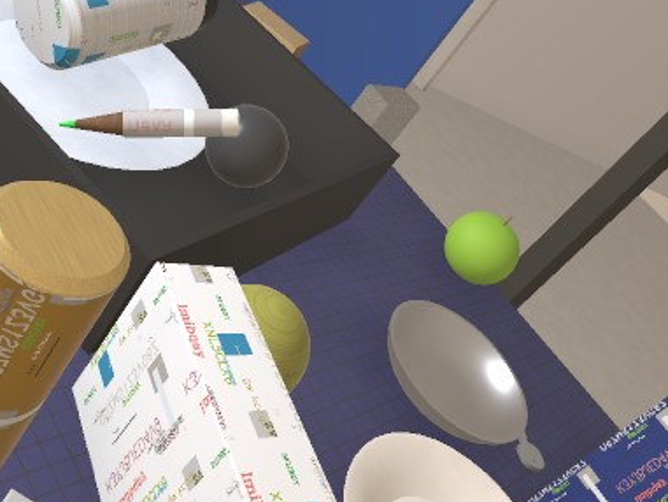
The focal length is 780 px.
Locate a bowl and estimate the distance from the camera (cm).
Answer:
(454, 374), 58.3 cm

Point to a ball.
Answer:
(249,150)

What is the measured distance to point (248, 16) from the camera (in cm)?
64.1

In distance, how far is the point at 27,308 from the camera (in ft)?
0.814

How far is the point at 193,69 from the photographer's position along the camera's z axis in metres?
0.679

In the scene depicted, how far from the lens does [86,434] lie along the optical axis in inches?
14.53

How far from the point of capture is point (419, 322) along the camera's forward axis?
58.3 centimetres
